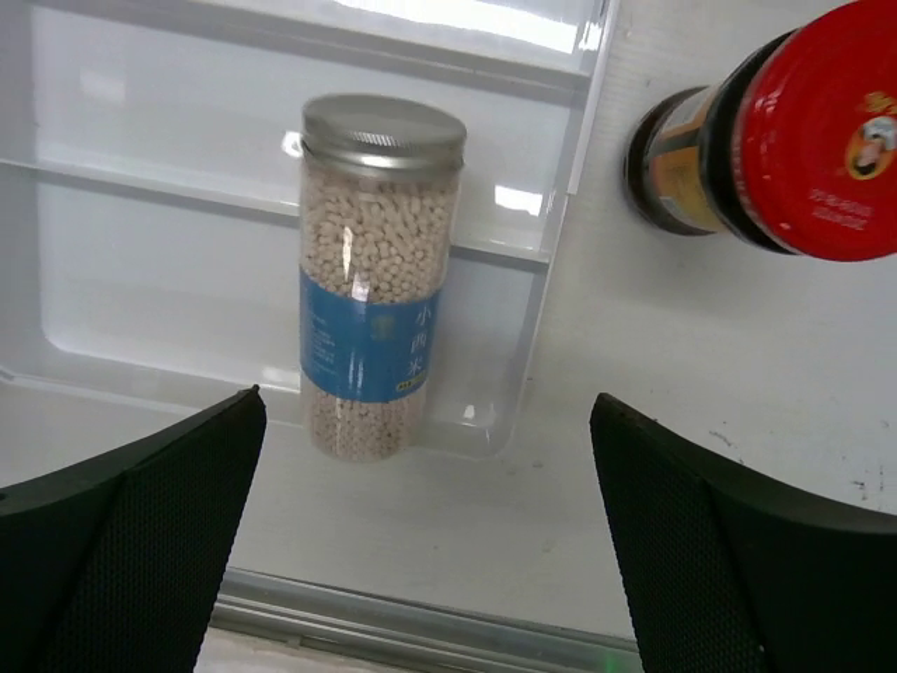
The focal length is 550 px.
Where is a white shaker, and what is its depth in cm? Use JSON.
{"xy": [376, 281], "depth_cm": 19.9}
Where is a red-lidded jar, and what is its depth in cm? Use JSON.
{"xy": [799, 133], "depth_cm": 14.2}
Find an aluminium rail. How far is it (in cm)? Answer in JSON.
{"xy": [421, 624], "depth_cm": 34.8}
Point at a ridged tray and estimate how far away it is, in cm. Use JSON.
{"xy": [168, 295], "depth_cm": 29.2}
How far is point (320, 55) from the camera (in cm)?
25.8
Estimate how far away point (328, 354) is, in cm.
21.8
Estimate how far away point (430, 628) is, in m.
0.349
